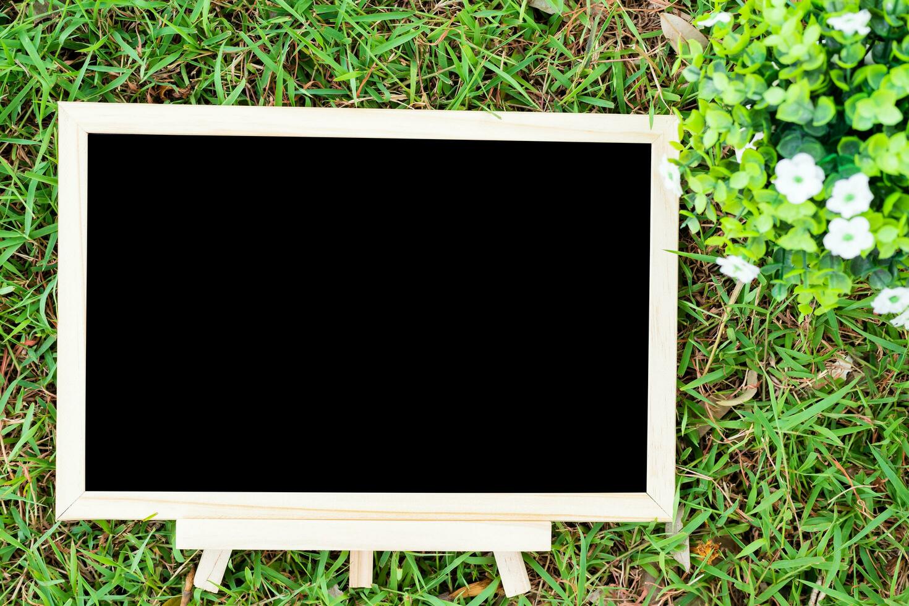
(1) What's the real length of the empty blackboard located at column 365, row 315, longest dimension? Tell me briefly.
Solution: It comes to about 26.8 cm.
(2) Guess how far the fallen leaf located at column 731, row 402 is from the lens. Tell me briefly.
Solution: Roughly 42.9 cm from the viewpoint.
